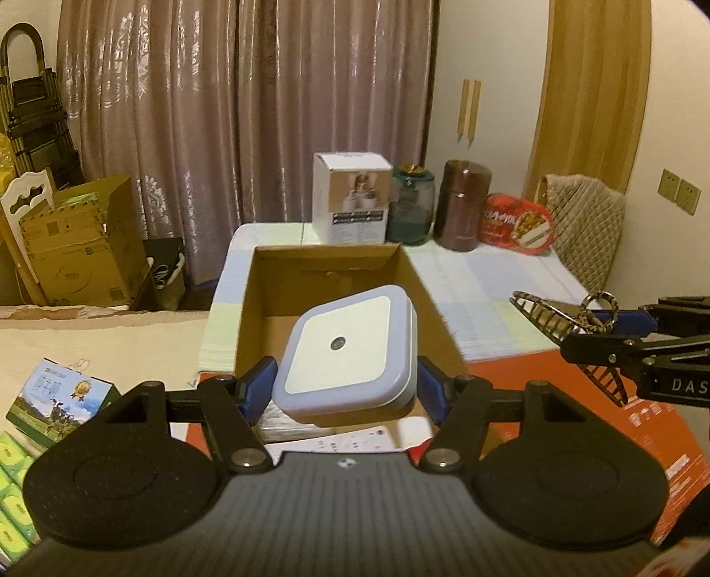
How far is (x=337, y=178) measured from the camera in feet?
1.97

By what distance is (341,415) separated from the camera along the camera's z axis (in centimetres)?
12.0

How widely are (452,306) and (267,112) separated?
3.970ft

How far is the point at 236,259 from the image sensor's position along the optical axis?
649mm

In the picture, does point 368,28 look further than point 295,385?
Yes

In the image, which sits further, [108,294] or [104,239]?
[108,294]

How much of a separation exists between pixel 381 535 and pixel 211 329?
498 millimetres

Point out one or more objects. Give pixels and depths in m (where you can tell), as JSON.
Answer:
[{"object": "red carton", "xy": [644, 422]}, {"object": "square white night light", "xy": [342, 351], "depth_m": 0.136}, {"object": "open cardboard box", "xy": [324, 262], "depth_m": 0.470}, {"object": "brown canister", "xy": [464, 204], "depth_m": 0.677}, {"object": "white product carton", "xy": [351, 200], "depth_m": 0.634}, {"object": "red food packet", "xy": [519, 222], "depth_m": 0.724}]

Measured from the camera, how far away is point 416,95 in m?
1.36

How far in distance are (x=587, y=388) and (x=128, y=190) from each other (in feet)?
4.42

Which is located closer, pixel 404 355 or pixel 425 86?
pixel 404 355

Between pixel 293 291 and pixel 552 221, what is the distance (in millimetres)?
644

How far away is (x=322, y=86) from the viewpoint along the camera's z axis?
129.9 cm

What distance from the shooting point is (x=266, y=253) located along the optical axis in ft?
1.48

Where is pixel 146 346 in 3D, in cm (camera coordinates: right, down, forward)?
(-54.4, 17.8, 77.3)

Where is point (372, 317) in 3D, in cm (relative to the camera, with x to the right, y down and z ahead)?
(1.1, 1.6, 14.5)

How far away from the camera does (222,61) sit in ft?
3.75

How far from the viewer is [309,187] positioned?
1.54 m
